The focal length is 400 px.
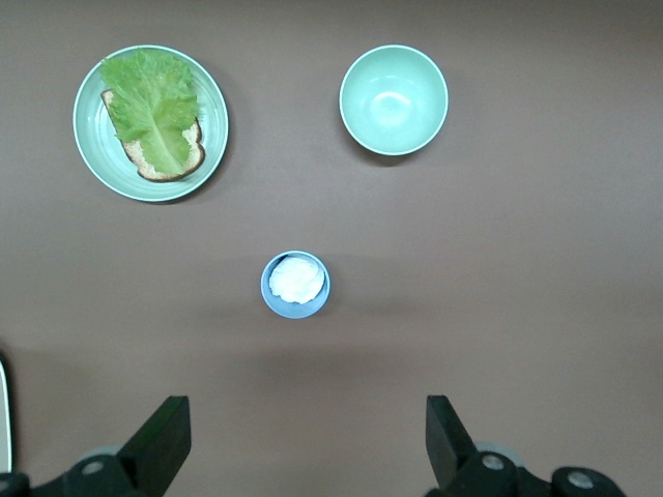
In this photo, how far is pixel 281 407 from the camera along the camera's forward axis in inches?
22.73

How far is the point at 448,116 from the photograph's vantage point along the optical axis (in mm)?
548

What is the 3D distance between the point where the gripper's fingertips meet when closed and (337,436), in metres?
0.47

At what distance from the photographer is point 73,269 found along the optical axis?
555mm

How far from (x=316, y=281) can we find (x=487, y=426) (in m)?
0.33

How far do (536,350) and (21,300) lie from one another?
73.5 centimetres

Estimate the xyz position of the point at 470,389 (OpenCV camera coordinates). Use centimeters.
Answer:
(19.8, 19.9, 58.1)

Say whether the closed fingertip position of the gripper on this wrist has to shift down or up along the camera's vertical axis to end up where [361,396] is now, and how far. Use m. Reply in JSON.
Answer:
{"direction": "down", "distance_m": 0.144}

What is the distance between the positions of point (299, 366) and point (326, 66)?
0.42 metres

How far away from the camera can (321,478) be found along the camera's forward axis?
1.928 ft

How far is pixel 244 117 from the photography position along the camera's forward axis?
543 mm

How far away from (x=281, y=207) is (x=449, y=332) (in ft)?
0.97

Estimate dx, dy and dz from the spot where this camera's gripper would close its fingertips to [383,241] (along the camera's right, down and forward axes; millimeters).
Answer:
(79, -78, 396)

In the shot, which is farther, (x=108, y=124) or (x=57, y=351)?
(x=57, y=351)

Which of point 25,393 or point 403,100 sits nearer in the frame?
point 403,100

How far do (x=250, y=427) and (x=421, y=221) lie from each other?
0.38 metres

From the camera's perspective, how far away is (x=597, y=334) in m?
0.58

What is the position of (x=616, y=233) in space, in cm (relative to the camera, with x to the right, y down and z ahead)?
(40.1, -2.8, 56.6)

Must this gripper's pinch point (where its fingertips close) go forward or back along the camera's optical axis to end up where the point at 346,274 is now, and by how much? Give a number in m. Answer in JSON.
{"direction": "forward", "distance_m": 0.399}

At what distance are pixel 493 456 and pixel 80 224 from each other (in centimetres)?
60.1

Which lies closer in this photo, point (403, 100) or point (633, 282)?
point (403, 100)

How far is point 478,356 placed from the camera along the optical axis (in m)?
0.58

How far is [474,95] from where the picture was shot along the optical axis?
21.50 inches

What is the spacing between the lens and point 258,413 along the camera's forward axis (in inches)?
22.73

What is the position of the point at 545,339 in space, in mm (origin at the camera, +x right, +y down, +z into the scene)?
(305, 125, 577)
